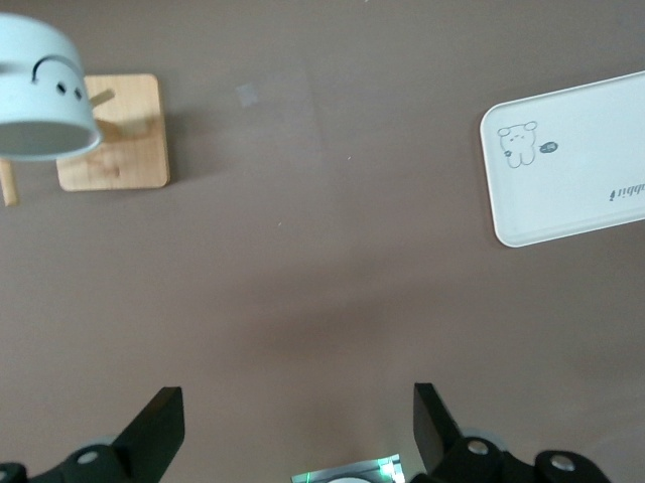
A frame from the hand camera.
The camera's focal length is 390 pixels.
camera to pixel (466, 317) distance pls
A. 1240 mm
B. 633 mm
B.
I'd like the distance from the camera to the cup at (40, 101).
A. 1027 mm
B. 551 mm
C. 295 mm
C.
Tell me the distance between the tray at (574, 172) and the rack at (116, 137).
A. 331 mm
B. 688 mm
B.
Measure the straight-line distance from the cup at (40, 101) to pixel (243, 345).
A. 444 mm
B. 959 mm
A.
